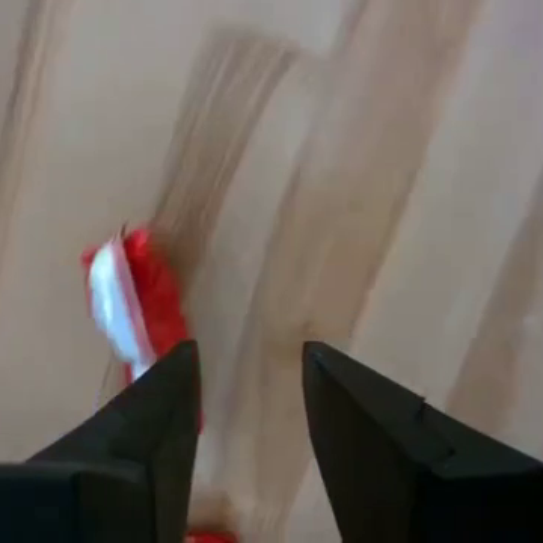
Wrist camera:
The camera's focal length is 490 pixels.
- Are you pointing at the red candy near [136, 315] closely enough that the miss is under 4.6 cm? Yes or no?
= yes
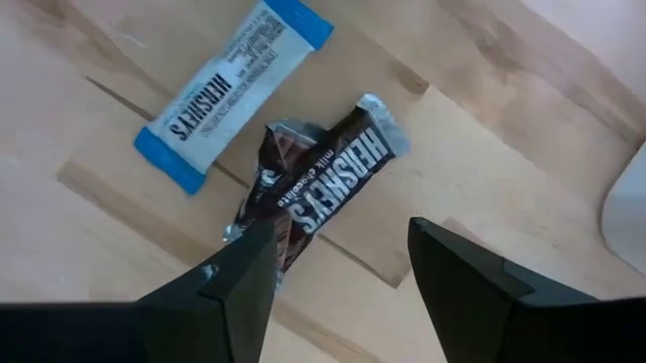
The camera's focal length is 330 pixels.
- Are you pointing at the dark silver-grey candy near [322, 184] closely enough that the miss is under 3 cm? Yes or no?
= yes
